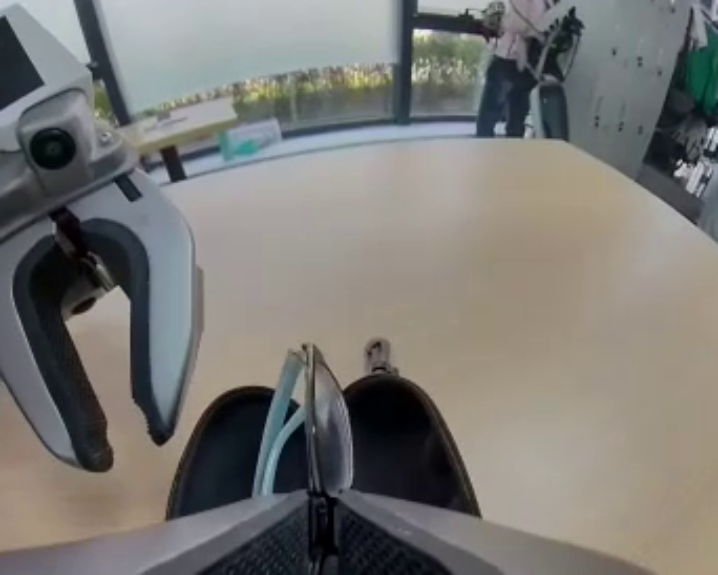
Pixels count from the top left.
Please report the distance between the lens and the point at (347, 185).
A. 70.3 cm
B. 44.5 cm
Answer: B
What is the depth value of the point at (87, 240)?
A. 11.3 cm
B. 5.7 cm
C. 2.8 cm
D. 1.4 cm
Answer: A
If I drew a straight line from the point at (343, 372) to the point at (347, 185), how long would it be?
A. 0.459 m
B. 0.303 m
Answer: B
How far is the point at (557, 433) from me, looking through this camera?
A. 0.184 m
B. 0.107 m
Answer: A
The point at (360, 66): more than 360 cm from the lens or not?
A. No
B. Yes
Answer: A
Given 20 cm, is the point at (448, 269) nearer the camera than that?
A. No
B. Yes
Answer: A
